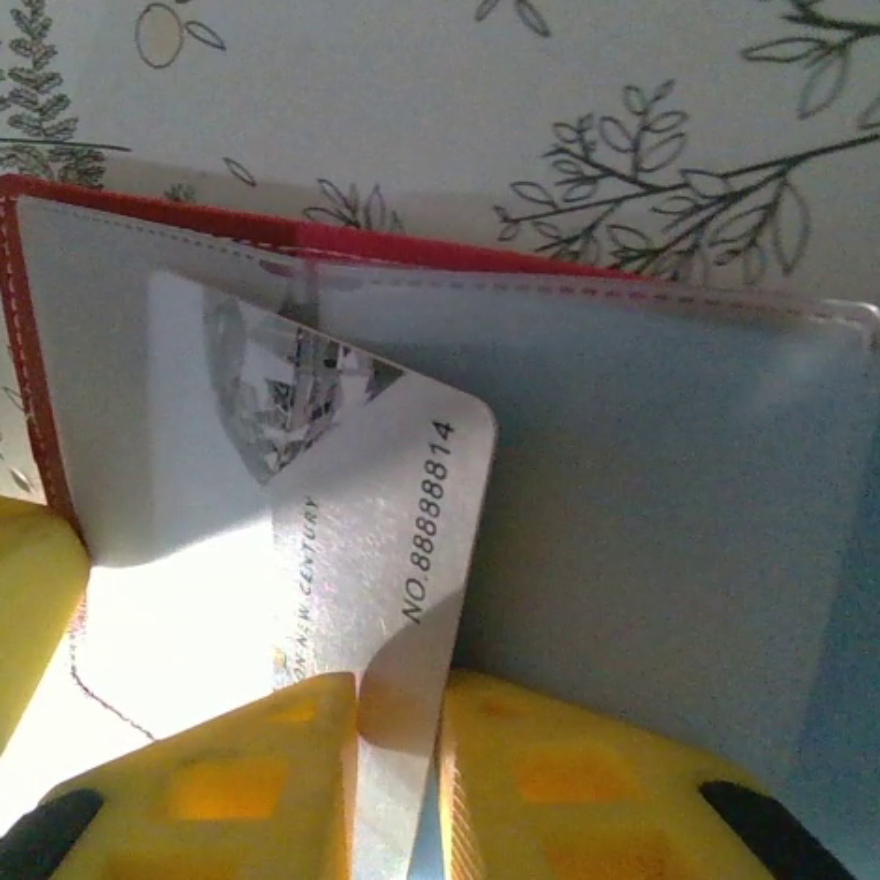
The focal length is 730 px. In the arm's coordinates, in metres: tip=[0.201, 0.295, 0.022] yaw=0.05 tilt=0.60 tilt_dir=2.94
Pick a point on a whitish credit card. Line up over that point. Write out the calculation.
Whitish credit card: pixel (317, 472)
Going straight down, the gripper lands at: (396, 708)
Offset right in the picture ~ -0.007 m
Offset up in the picture ~ 0.032 m
Picture right, in the arm's axes = (cos(yaw), sin(yaw)) = (cos(0.05), sin(0.05)) = (0.999, 0.050)
Picture up, in the arm's axes = (-sin(yaw), cos(yaw)) = (-0.050, 0.999)
Move = offset right * picture right + offset up * picture up = -0.007 * (0.999, 0.050) + 0.032 * (-0.050, 0.999) = (-0.009, 0.032) m
New position = tip + move = (0.201, 0.295) + (-0.009, 0.032) = (0.192, 0.327) m
Length of the move = sqrt((-0.009)**2 + 0.032**2) = 0.033 m
Already lined up (within 0.02 m)? 0.033 >= 0.02, so no
